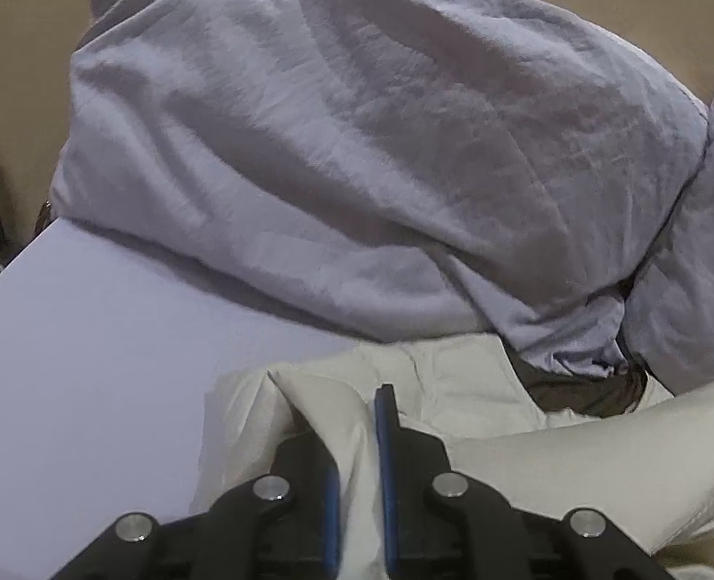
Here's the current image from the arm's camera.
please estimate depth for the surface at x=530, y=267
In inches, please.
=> Around 14.6in
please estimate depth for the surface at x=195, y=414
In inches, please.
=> Around 12.1in
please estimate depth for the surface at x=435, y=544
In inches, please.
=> Around 2.6in
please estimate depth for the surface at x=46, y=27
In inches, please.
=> Around 16.4in
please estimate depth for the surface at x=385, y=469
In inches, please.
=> Around 3.4in
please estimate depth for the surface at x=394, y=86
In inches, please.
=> Around 12.3in
